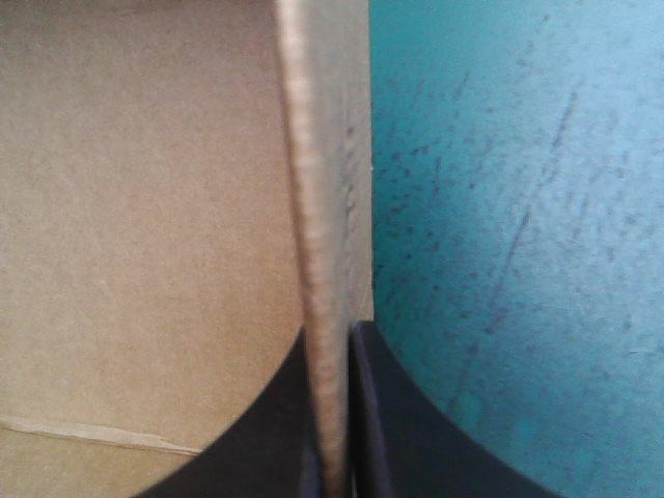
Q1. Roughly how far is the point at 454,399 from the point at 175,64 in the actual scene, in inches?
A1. 6.6

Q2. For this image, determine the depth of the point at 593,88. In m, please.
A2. 0.221

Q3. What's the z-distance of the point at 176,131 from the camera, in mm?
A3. 172

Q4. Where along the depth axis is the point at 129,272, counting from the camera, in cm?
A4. 19.1

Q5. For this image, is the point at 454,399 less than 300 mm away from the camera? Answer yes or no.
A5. yes

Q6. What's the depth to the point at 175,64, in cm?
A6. 16.6

